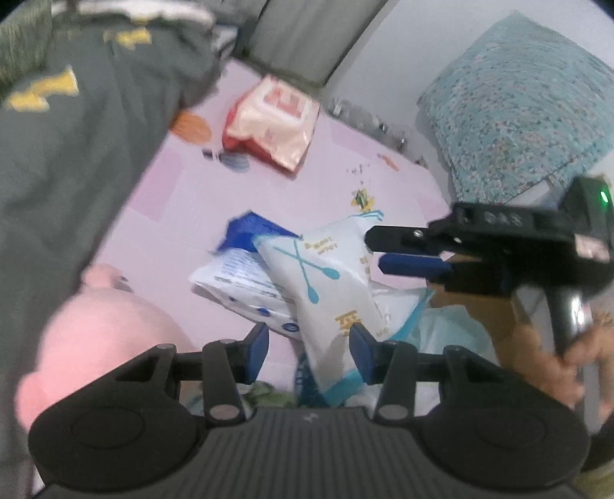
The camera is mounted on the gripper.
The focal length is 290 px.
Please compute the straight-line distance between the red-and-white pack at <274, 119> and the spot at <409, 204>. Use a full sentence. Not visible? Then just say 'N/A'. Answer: Going straight from the red-and-white pack at <274, 119> to the spot at <409, 204> covers 292 millimetres.
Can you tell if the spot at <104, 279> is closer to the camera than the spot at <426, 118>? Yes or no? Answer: Yes
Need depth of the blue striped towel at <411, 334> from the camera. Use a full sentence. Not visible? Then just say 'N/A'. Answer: N/A
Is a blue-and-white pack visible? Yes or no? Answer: Yes
